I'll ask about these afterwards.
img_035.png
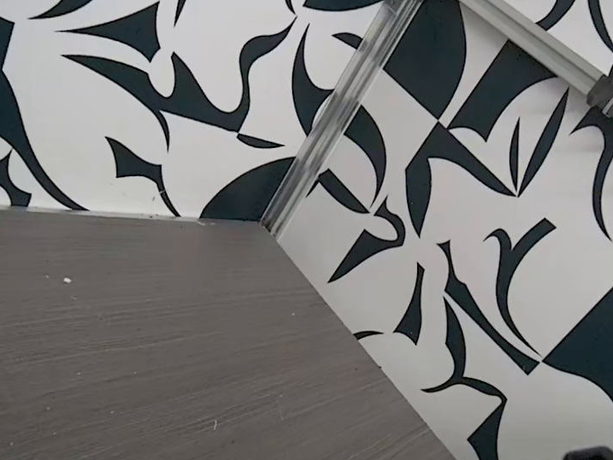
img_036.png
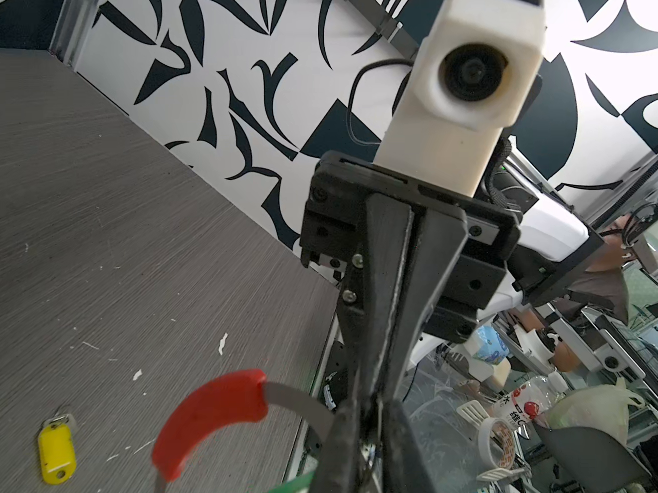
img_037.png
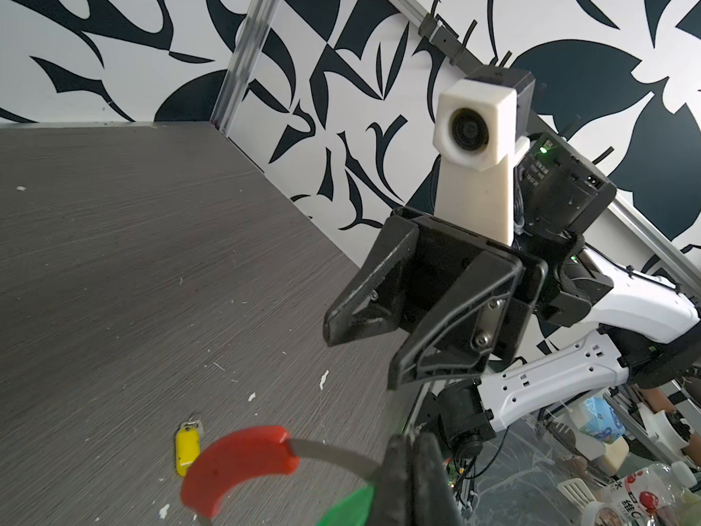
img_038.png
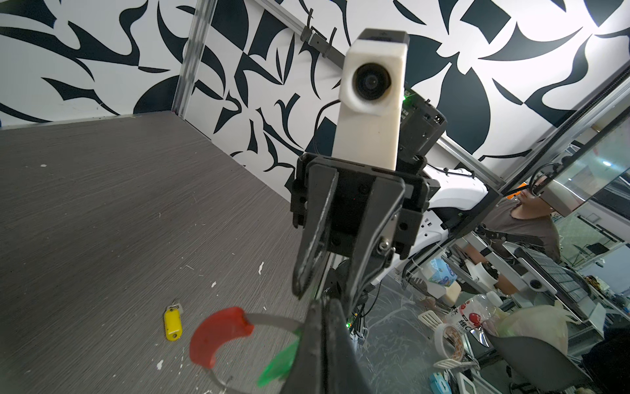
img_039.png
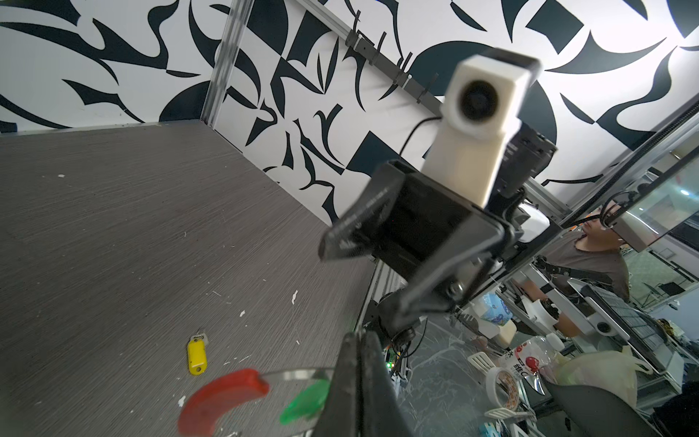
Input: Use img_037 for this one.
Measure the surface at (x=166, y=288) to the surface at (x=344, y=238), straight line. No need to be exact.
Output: ~43 cm
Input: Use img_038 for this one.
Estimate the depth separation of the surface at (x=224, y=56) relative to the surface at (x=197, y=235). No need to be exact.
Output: ~23 cm
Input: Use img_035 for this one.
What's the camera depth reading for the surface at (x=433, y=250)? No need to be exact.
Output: ~85 cm
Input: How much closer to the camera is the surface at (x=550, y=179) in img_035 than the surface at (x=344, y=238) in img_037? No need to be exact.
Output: 12 cm
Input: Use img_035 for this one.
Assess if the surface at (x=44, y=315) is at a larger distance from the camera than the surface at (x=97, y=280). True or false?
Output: False
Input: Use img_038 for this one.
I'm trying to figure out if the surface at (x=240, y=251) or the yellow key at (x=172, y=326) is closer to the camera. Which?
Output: The yellow key at (x=172, y=326)
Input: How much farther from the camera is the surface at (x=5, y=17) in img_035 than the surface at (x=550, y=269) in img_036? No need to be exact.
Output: 18 cm
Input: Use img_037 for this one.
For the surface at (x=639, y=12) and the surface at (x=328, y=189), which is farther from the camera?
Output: The surface at (x=328, y=189)
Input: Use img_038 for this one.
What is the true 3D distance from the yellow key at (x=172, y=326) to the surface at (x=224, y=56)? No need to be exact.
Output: ~73 cm
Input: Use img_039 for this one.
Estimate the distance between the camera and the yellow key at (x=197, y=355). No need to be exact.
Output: ~36 cm
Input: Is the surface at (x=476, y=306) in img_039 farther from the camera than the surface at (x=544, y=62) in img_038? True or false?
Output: True
